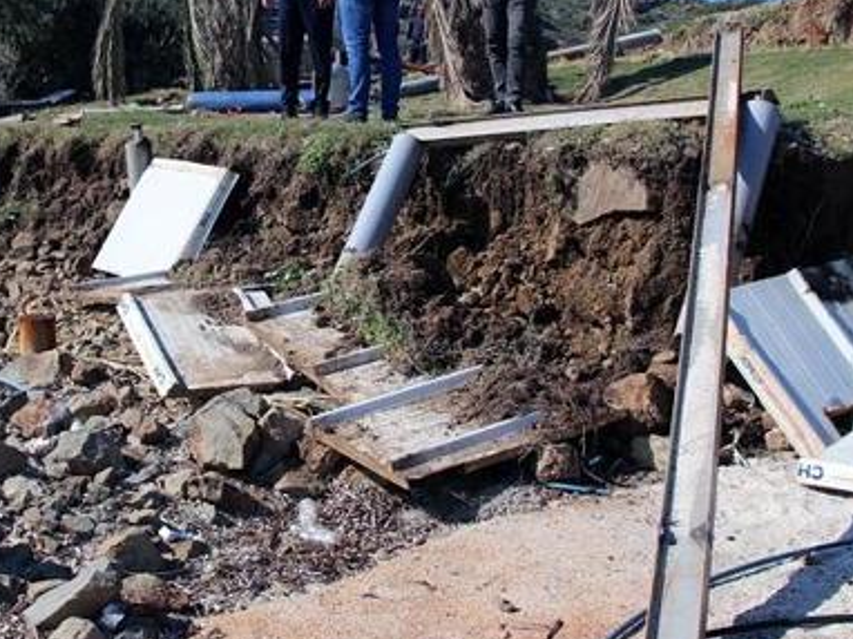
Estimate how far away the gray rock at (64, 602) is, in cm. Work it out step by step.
Endpoints: (26, 626), (118, 572)
Real span ~ 38.0 cm
Span in pixels = sqrt((118 - 26)**2 + (626 - 572)**2) = 107 px
Focal length ~ 1330 px
Distance = focal length * real span / span in pixels = 1330 * 38.0 / 107 = 472.3 cm
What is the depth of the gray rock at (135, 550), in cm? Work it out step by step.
Endpoints: (97, 550), (163, 550)
Real span ~ 25.8 cm
Span in pixels = 163 - 97 = 66 px
Distance = focal length * real span / span in pixels = 1330 * 25.8 / 66 = 519.9 cm
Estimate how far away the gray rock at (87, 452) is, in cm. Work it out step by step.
Endpoints: (43, 458), (121, 458)
Real span ~ 37.0 cm
Span in pixels = 121 - 43 = 78 px
Distance = focal length * real span / span in pixels = 1330 * 37.0 / 78 = 630.9 cm
